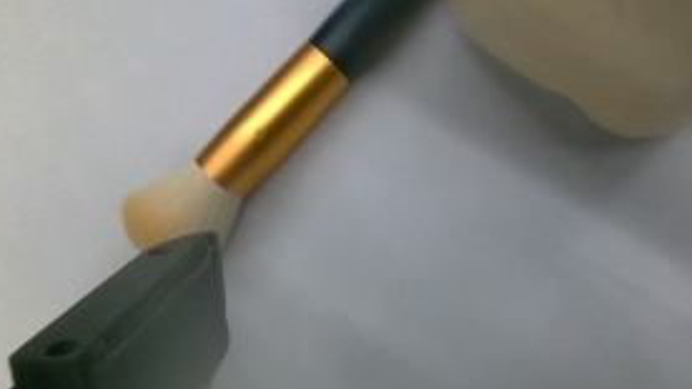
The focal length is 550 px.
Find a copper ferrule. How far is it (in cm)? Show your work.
Pixel: (254, 141)
Edge pixels: (215, 183), (329, 62)
Span in pixels = sqrt((329 - 215)^2 + (183 - 62)^2) = 166 px
Physical span ≈ 4.5 cm
Distance from the camera = focal length * physical span / span in pixels = 550 * 4.5 / 166 = 14.9 cm
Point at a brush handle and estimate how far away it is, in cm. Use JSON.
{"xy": [362, 23], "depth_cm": 15.1}
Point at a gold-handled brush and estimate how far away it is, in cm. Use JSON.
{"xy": [186, 202], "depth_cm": 14.3}
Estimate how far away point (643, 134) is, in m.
0.143
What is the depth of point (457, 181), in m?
0.158
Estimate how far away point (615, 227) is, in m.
0.150
